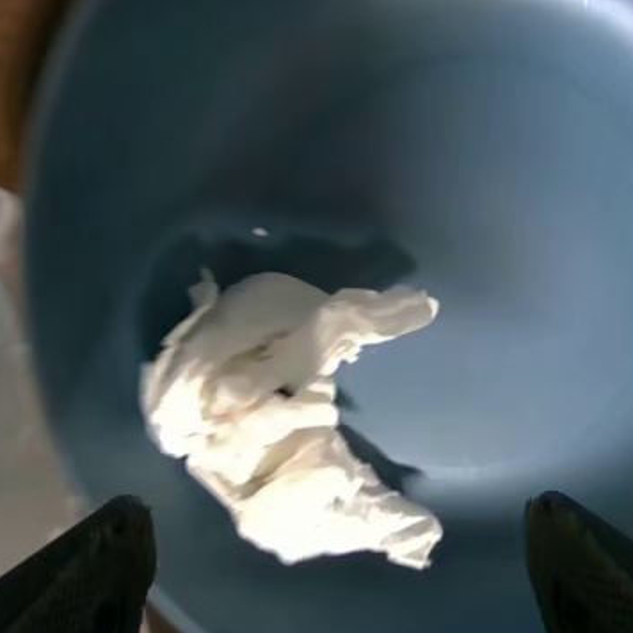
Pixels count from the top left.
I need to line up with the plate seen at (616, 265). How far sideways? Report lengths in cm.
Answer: 8.1 centimetres to the right
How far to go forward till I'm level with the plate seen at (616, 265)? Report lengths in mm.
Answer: 84 millimetres
